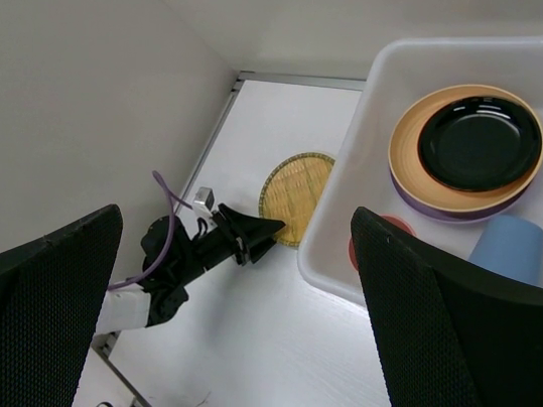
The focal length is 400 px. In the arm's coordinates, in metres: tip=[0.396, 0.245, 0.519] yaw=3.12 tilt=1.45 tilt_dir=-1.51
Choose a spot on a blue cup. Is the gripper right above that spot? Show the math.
Blue cup: at (509, 250)
Where the gripper would land: (458, 348)
Offset right in the image ≈ 0.089 m
Offset up in the image ≈ 0.094 m
Image right, in the arm's axes = (cos(yaw), sin(yaw)) = (cos(3.12), sin(3.12)) = (-1.000, 0.022)
Image up, in the arm's axes = (-sin(yaw), cos(yaw)) = (-0.022, -1.000)
Move = offset right × image right + offset up × image up = 0.089 × (-1.000, 0.022) + 0.094 × (-0.022, -1.000) = (-0.091, -0.092) m
Goal = tip + move = (0.396, 0.245) + (-0.091, -0.092) = (0.305, 0.153) m
Length of the move = √((-0.091)² + (-0.092)²) = 0.129 m
Lined up (within 0.02 m)? 0.129 ≥ 0.02, so no
